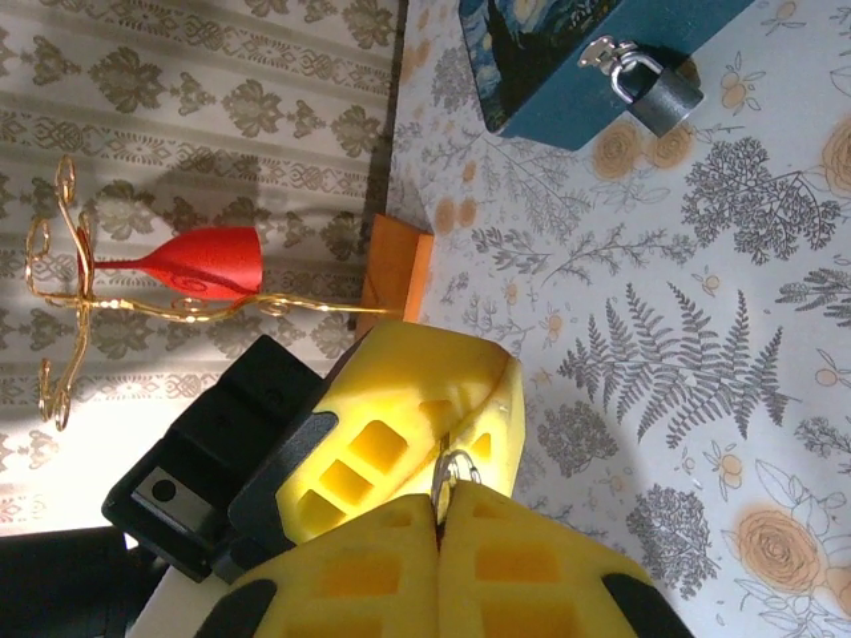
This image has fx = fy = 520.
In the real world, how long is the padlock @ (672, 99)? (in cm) 5.2 cm
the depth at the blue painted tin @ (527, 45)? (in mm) 318 mm
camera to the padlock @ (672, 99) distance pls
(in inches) 11.5 in
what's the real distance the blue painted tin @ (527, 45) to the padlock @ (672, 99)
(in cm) 9.3 cm
